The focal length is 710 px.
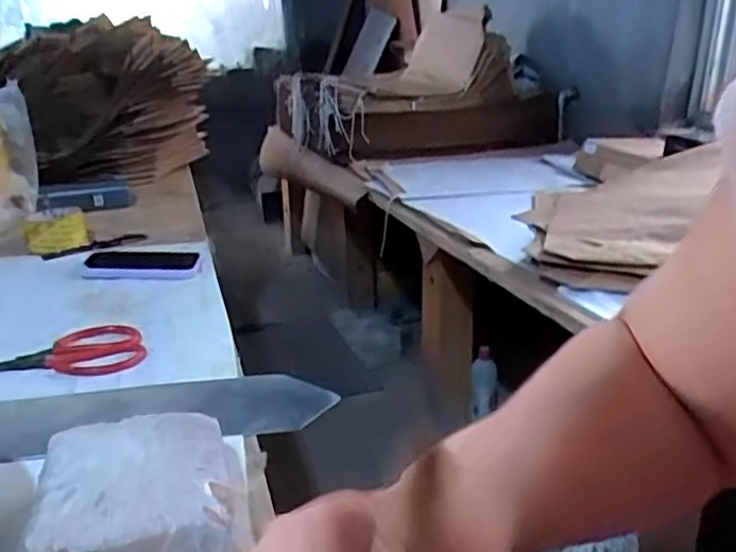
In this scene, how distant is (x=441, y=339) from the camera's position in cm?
172.4

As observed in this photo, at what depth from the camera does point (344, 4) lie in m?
2.582

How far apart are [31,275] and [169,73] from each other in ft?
2.088

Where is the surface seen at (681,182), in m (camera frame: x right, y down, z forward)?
(0.615, -0.185, 1.444)

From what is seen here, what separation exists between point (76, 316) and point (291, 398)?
1.060 ft

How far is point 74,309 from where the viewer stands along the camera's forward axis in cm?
82.1

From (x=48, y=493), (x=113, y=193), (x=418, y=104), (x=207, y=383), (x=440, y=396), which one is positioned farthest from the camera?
(x=418, y=104)

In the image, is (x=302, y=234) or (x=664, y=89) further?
(x=302, y=234)

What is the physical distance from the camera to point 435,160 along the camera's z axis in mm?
2099

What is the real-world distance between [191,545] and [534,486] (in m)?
0.207

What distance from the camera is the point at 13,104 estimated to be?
1146 mm

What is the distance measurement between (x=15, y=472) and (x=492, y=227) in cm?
136.3

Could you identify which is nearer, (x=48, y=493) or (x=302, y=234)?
(x=48, y=493)

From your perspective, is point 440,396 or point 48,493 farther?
point 440,396

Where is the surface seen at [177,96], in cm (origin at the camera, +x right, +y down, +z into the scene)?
(-39.6, -37.5, 146.4)

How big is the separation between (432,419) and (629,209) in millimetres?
712

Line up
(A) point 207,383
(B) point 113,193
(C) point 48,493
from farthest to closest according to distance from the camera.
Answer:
(B) point 113,193 > (A) point 207,383 > (C) point 48,493

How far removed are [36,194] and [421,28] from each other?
1.479 m

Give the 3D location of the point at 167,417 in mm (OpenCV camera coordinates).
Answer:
(-142, 100, 497)

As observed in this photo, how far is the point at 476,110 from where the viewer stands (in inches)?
85.36

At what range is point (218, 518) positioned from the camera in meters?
0.393

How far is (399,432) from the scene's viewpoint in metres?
1.757

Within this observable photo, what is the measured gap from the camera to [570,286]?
3.842 feet
